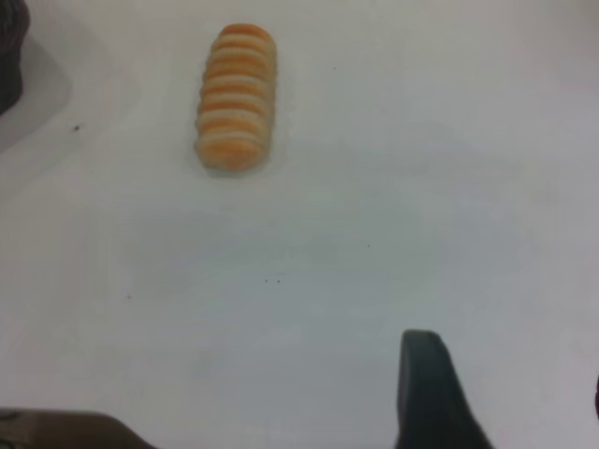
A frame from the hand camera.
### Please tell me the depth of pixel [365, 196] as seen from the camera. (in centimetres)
47.7 centimetres.

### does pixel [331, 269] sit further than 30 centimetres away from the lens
Yes.

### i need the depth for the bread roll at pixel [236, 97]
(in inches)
18.6 inches.

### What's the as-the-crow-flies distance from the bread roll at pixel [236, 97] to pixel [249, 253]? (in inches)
5.1 inches.

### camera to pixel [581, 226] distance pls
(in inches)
18.2 inches.

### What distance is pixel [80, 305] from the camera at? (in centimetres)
43.6 centimetres.

